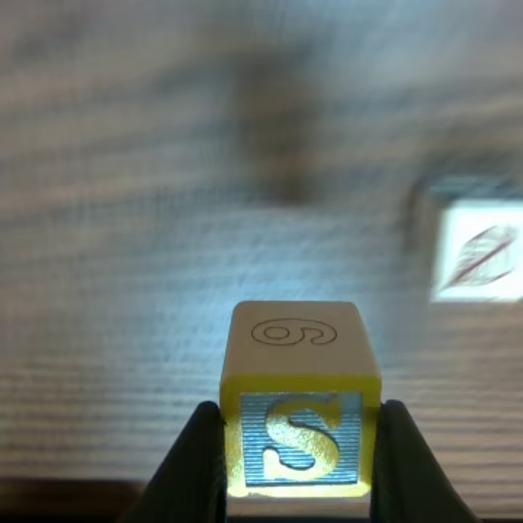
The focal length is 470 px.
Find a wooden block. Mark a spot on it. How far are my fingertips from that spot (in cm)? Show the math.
Where the fingertips would meet: at (287, 429), depth: about 9.5 cm
Wooden block: at (301, 376), depth: about 8.4 cm
Ahead = object depth - fingertip depth = 8.4 - 9.5 = -1.1 cm
Right of the fingertips: about 0.3 cm
Down from the fingertips: about -1.3 cm
Straight-line distance = sqrt(ahead^2 + right^2 + down^2) = sqrt((-1.1)^2 + 0.3^2 + (-1.3)^2) = 1.7 cm
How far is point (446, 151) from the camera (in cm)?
15.4
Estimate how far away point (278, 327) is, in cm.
9.8
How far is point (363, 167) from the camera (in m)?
0.15
